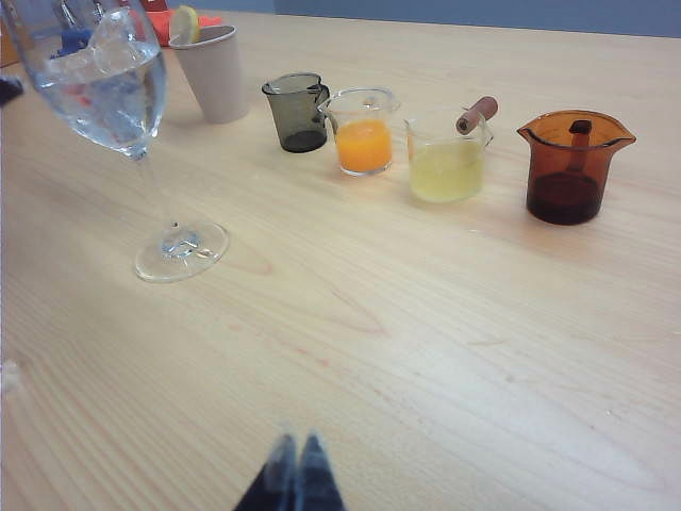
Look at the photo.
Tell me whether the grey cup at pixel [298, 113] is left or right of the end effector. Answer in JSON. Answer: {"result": "left"}
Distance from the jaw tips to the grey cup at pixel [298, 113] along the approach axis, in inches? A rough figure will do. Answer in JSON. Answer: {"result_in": 16}
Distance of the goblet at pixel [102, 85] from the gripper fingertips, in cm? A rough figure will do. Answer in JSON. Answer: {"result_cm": 26}
